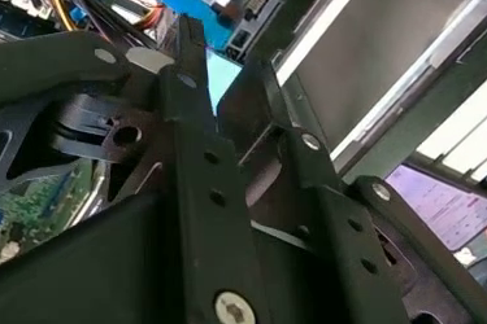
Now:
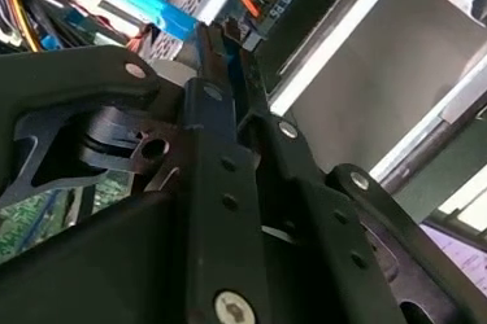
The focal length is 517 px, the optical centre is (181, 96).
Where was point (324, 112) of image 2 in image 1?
[324, 67]
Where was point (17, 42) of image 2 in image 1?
[45, 15]
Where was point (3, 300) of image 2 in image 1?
on the gripper
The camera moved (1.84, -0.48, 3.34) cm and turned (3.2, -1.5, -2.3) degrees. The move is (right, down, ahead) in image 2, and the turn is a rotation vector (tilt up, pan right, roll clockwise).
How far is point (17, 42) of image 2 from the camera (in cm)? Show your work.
Match in image 1: (45, 15)
Lens distortion: small
Without the rotation = (45, 15) rotated by (-3.2, 1.5, 2.3) degrees = (63, 40)
Disparity in x = 63 - 17 = 46 px
Pixels from centre = 63 - 181 = -118 px
Depth = (focal length × move right - pixels from centre × move ahead) / disparity = (517 × 1.84 - (-118) × 3.34) / 46 = (951.28 - (-394.12)) / 46 = 1345.4 / 46 = 29.2 cm
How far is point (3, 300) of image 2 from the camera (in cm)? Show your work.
Match in image 1: it moves with the camera, so can't triangulate
Estimated depth ≈ 6.2 cm
